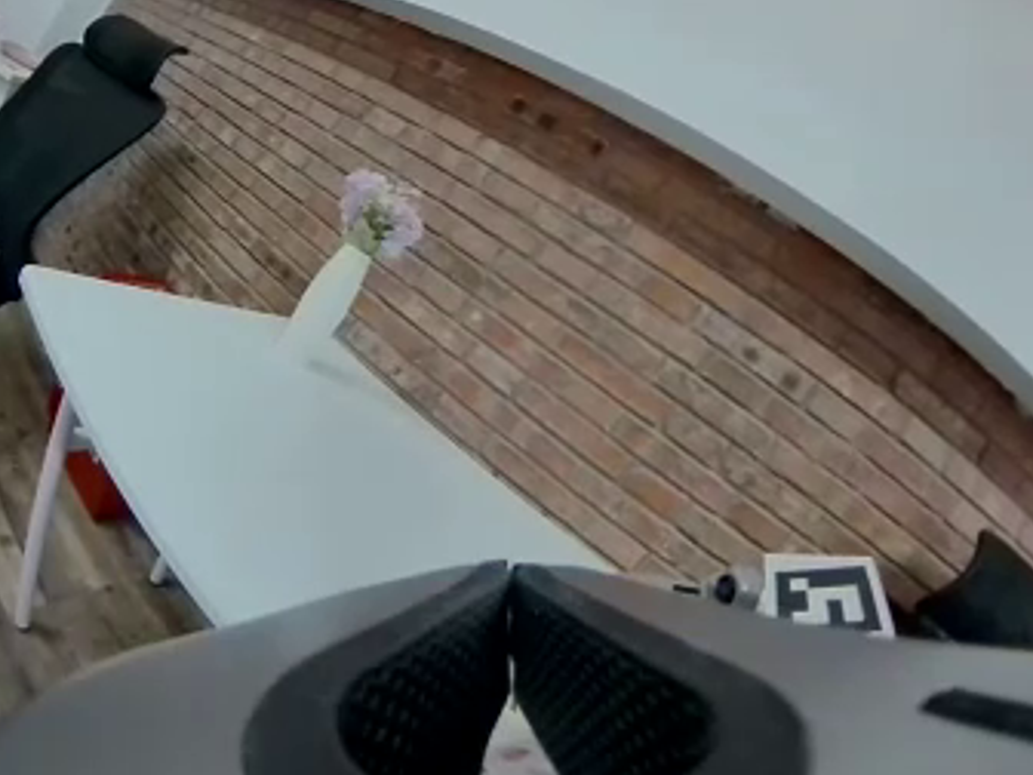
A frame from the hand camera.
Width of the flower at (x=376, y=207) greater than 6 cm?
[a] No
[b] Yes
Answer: b
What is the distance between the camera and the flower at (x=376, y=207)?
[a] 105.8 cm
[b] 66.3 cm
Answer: b
